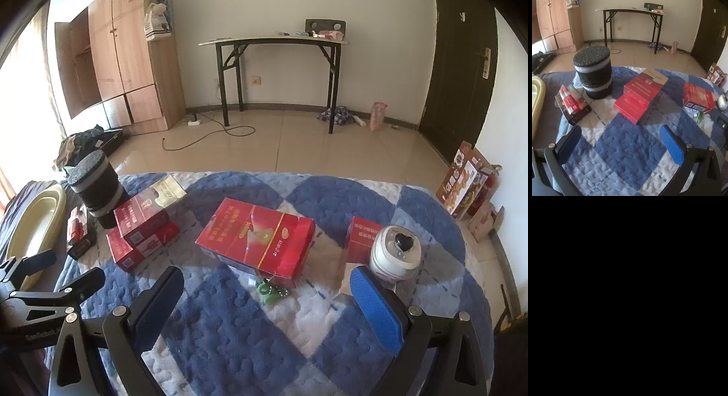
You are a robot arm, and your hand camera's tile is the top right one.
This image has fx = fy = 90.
Q: The black foam cylinder @ (593,72) and the point at (678,145): distance, in cm?
A: Roughly 15.1 cm.
Q: how far is it the point at (667,115) to the black tray @ (572,119)
In cm, please.
A: Roughly 19.9 cm.
Q: Which of these two is further from the camera: the point at (678,145), the point at (566,126)?
A: The point at (566,126).
Q: Let me know the depth of the point at (662,42). In cm, please.
A: Roughly 160.6 cm.
Q: Say the depth of the point at (577,149). In cm, please.
A: Roughly 13.9 cm.
Q: distance from camera to the black foam cylinder @ (593,72), in cm?
A: Roughly 14.2 cm.
Q: What's the distance from my viewpoint to the point at (614,41), in cm?
A: Roughly 157.4 cm.
Q: Compare the depth of the point at (667,115) and the black tray @ (572,119). Which is farther?
A: The point at (667,115).
